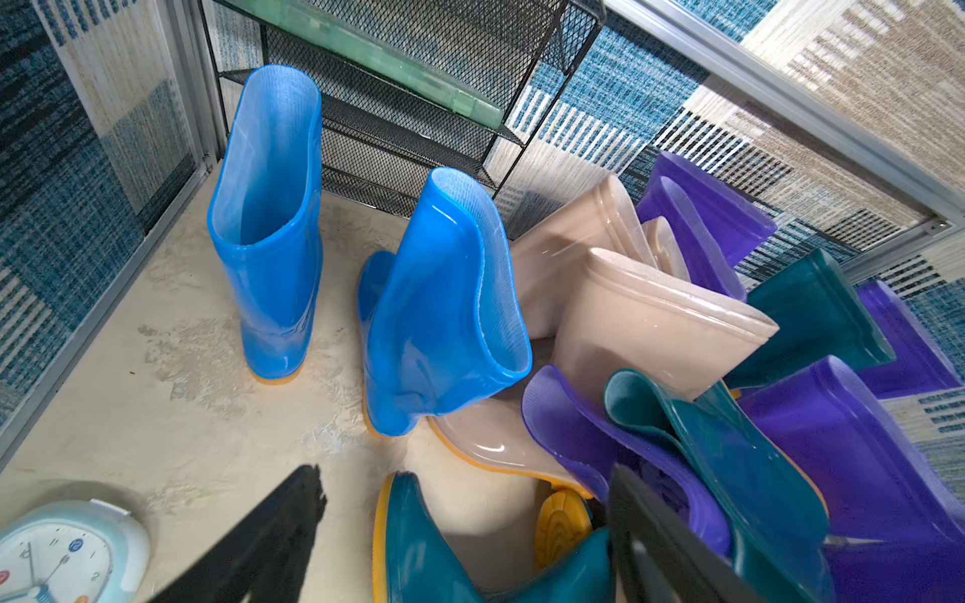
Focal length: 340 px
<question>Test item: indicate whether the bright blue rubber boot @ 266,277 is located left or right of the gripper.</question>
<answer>left</answer>
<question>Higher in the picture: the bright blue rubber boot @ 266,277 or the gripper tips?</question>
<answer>the bright blue rubber boot @ 266,277</answer>
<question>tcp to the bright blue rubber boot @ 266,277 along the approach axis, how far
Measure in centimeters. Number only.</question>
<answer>11.6</answer>
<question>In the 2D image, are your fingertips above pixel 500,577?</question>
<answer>yes</answer>
